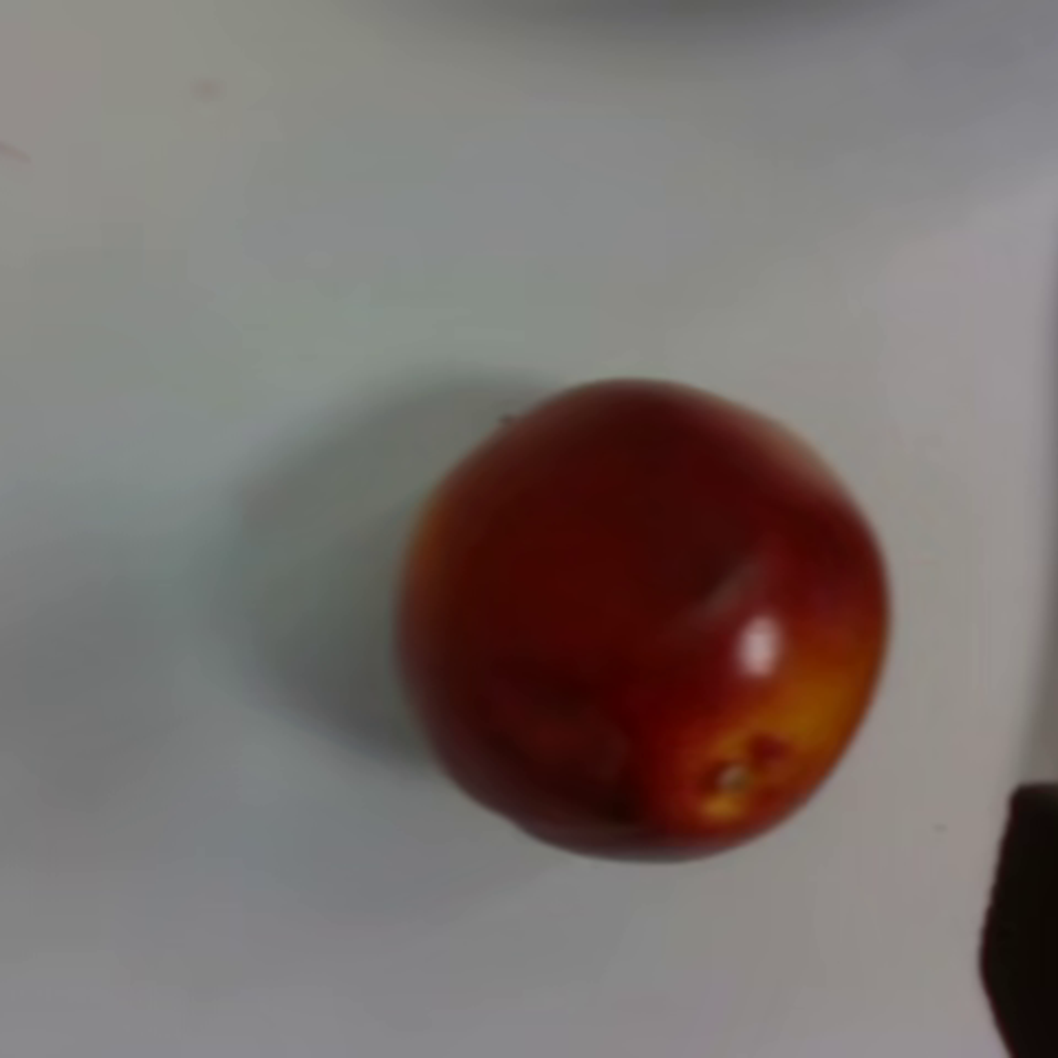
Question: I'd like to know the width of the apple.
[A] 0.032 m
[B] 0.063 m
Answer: [B] 0.063 m

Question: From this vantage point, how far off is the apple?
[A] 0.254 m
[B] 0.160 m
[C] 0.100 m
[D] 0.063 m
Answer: [B] 0.160 m

